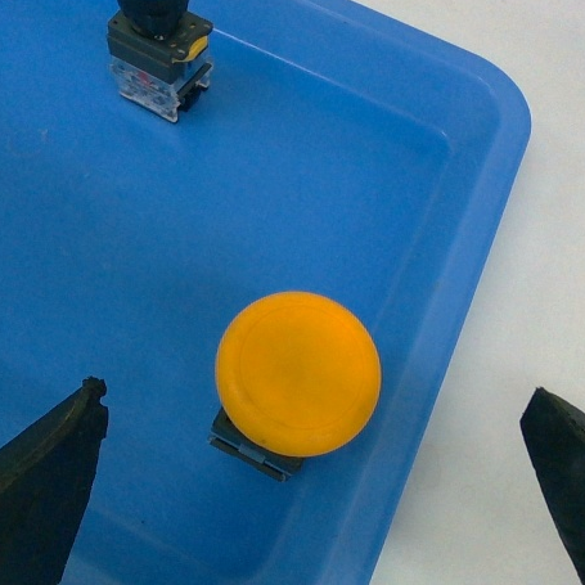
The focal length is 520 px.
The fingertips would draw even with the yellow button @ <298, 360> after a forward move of 0.017 m.
